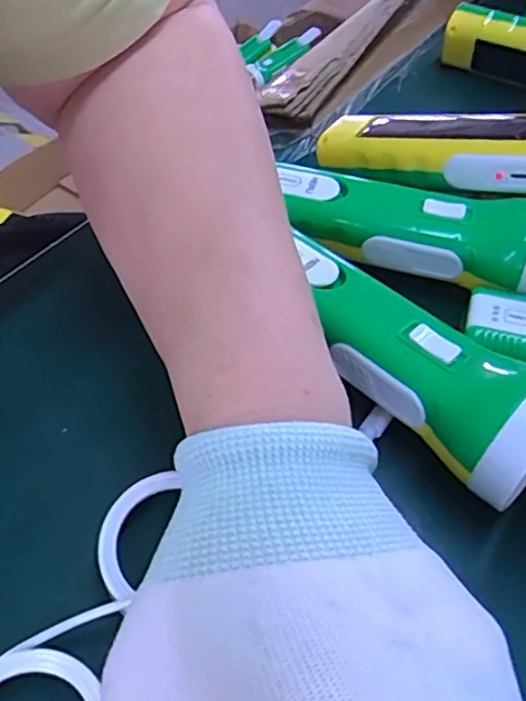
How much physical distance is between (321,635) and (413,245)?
201mm

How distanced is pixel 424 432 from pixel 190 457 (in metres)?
0.107

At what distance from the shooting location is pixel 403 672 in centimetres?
14.1

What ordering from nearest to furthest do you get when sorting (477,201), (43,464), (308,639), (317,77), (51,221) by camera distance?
(308,639) → (43,464) → (477,201) → (317,77) → (51,221)

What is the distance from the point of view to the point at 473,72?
0.462 m

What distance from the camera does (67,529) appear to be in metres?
0.239

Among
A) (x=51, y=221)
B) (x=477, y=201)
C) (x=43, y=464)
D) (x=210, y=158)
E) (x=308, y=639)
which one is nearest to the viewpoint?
(x=308, y=639)

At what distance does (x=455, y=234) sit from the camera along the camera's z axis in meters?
0.290

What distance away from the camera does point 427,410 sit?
240 millimetres

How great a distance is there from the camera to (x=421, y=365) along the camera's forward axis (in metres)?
0.246

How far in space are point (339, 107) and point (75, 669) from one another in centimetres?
36.4

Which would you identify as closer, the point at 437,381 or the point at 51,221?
the point at 437,381

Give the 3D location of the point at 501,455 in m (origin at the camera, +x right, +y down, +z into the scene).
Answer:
(0.085, 0.037, 0.227)

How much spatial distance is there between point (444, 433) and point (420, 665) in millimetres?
107

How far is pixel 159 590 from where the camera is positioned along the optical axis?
15.9 centimetres

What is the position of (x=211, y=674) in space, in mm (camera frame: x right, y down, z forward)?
(-11, 71, 143)

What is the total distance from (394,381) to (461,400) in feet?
0.084

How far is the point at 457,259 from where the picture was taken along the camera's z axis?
0.293 m

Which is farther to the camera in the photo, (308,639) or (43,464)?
(43,464)

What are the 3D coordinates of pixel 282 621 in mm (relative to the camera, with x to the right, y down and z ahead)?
(4, 60, 143)

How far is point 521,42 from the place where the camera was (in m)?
0.413

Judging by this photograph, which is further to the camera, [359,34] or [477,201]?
[359,34]
